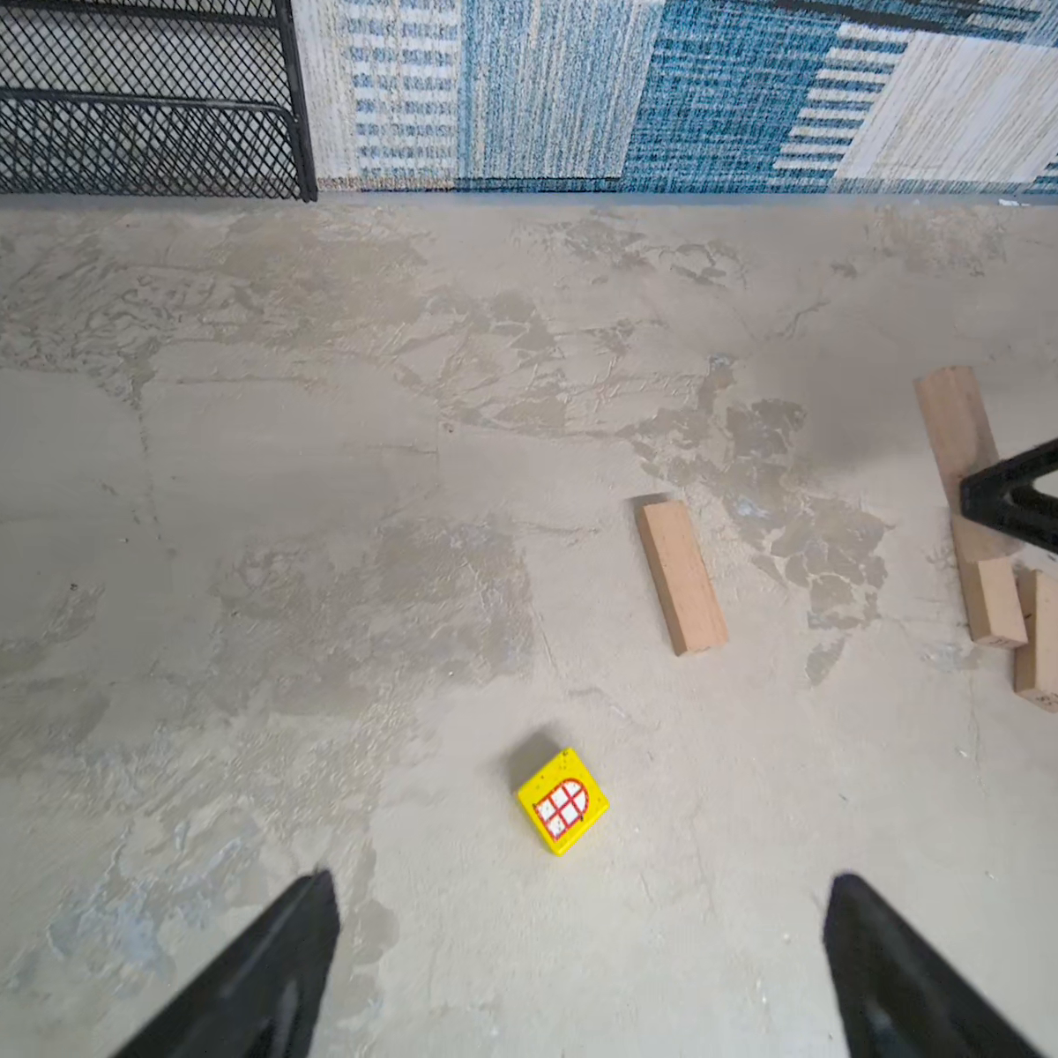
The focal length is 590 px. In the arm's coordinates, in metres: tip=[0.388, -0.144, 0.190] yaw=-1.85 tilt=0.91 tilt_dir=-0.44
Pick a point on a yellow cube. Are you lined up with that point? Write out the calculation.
Yellow cube: at (559, 799)
Where the gripper would land if lowered vertically: (490, 821)
Error right in the picture ≈ 0.026 m
Error up in the picture ≈ 0.008 m
Picture right, in the arm's axes = (cos(yaw), sin(yaw)) = (cos(-1.85), sin(-1.85)) = (-0.276, -0.961)
Picture up, in the arm's axes = (-sin(yaw), cos(yaw)) = (0.961, -0.276)
Move = error right * picture right + error up * picture up = 0.026 * (-0.276, -0.961) + 0.008 * (0.961, -0.276) = (0.001, -0.027) m
Target = tip + move = (0.388, -0.144) + (0.001, -0.027) = (0.389, -0.171) m
Length of the move = sqrt(0.001^2 + (-0.027)^2) = 0.027 m
Lined up (within 0.02 m)? 0.027 >= 0.02, so no
